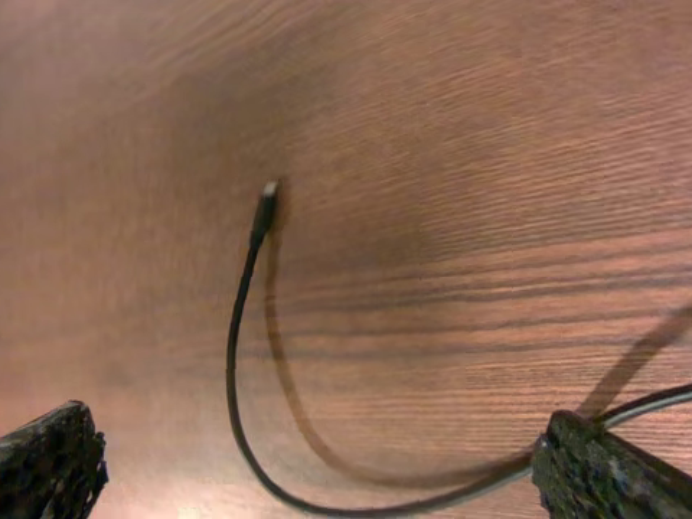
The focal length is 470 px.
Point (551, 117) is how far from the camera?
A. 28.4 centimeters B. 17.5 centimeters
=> B
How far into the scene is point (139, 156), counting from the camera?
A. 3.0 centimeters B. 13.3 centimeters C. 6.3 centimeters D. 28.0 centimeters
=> D
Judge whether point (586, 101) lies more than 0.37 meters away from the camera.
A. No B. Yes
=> A
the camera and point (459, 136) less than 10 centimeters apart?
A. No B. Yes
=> A
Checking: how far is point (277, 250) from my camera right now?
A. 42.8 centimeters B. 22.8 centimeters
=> B
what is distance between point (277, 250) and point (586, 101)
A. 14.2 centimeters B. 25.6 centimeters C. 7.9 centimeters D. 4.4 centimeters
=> A
